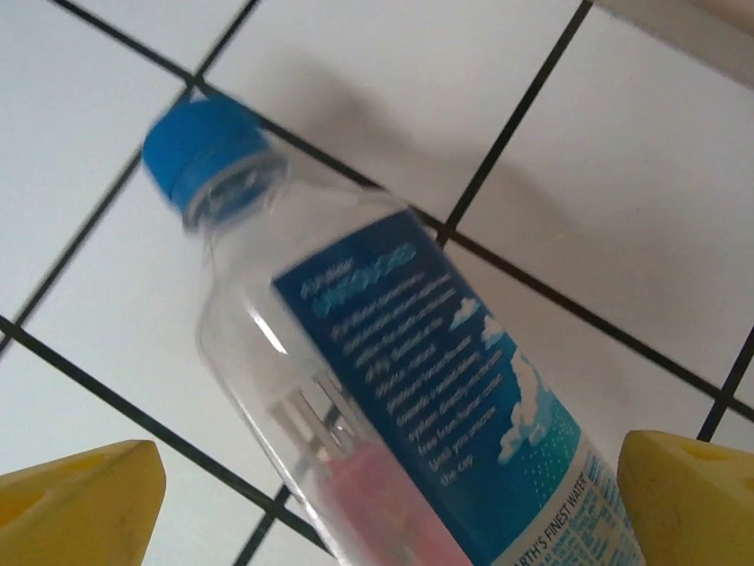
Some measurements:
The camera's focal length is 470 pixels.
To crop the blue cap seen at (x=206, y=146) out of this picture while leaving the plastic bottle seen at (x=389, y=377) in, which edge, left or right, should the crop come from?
left
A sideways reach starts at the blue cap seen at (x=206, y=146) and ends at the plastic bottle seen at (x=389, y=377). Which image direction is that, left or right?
right
